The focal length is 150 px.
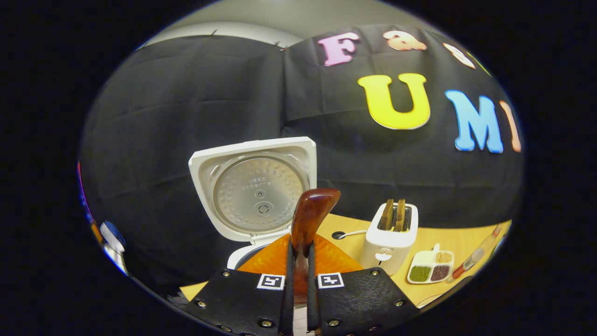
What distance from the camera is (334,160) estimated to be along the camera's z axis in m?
0.772

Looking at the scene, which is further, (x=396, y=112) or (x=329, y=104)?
(x=329, y=104)

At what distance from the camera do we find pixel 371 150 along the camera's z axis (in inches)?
25.35

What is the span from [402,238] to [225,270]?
32.9cm

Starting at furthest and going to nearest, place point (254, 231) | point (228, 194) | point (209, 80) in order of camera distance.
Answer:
point (209, 80)
point (254, 231)
point (228, 194)

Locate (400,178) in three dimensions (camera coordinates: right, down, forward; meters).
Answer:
(0.456, 0.042, 0.573)

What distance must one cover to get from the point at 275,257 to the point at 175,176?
80.7cm

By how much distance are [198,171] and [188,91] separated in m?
0.742

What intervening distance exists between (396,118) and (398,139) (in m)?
0.108

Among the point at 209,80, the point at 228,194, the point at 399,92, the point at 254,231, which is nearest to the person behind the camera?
the point at 228,194

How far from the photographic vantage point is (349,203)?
2.496 feet

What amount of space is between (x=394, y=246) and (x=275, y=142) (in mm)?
343

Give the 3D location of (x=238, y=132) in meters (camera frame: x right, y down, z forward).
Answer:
(-0.359, -0.250, 0.795)

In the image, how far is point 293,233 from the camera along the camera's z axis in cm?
10.6

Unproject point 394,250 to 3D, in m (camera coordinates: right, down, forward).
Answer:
(0.205, 0.197, 0.233)

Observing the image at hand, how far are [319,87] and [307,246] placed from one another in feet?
2.879

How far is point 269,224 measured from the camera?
315mm

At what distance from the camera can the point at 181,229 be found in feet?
1.989

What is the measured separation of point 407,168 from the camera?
54.5 centimetres

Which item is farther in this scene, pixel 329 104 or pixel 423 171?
pixel 329 104

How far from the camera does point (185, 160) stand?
2.042 ft

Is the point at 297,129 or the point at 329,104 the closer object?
the point at 329,104

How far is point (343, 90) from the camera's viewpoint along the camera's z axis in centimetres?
65.8
